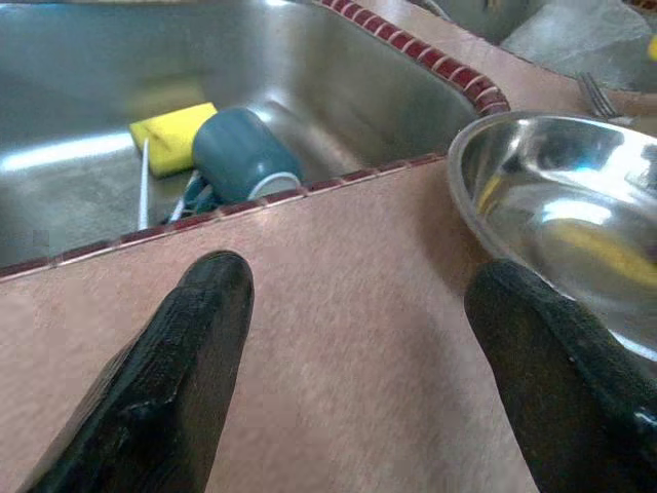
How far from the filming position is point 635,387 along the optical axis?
59 millimetres

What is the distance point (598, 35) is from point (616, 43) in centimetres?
2.7

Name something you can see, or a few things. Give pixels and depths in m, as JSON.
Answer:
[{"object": "steel bowl", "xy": [559, 205], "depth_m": 0.192}]

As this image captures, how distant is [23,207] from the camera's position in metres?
0.379

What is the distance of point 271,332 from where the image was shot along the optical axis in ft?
0.434

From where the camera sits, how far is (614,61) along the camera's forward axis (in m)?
0.585

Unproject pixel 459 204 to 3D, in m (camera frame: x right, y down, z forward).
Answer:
(0.046, -0.014, 0.146)

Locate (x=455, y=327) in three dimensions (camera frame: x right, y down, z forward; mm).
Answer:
(43, 28, 142)

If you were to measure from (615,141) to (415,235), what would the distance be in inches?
4.54

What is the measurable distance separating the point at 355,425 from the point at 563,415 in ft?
0.202

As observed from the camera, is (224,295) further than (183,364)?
Yes

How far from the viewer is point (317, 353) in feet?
0.422

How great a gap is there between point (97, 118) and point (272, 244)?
361 mm

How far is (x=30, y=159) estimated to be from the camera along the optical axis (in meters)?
0.398

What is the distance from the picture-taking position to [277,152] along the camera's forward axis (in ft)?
1.225

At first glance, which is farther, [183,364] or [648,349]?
[648,349]

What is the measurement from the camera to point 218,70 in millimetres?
453

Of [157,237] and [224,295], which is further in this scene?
[157,237]
